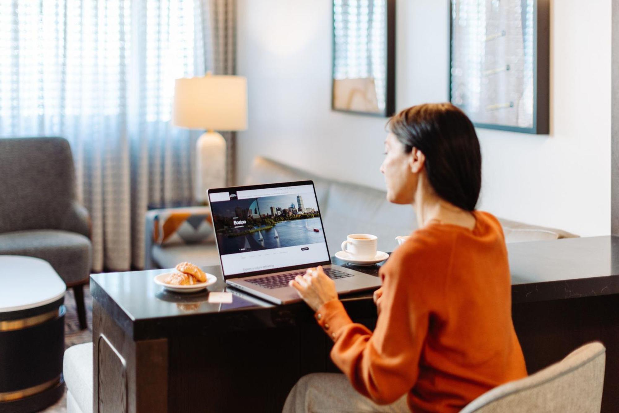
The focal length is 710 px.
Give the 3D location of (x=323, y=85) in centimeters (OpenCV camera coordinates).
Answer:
(8, -69, 401)

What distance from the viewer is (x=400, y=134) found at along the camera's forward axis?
4.26 feet

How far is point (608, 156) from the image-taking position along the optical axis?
2.16 metres

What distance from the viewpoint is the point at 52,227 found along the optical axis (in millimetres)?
4172

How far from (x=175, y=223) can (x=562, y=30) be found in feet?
7.70

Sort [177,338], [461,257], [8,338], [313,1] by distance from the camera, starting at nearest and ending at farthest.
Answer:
1. [461,257]
2. [177,338]
3. [8,338]
4. [313,1]

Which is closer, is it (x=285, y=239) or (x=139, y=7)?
(x=285, y=239)

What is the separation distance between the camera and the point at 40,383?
2615 mm

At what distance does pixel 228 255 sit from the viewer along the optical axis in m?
1.56

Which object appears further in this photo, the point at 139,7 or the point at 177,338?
the point at 139,7

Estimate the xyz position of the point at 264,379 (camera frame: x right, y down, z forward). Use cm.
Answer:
(-10, 40, 163)

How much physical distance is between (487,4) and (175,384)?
1.84m

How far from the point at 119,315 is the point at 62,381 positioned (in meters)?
1.57

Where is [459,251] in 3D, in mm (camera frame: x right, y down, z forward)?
(255, 77, 1205)

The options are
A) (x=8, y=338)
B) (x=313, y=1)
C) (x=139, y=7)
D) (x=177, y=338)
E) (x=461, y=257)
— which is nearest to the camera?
(x=461, y=257)

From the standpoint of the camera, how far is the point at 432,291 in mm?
1183

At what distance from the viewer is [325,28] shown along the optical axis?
3.93 metres

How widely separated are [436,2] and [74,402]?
2.08 m

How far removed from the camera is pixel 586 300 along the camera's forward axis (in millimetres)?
1748

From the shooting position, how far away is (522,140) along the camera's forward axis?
8.28 ft

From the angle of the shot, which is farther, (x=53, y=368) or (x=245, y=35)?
(x=245, y=35)

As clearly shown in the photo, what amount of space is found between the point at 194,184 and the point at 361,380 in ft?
13.4

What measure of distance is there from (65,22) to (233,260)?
11.7 ft
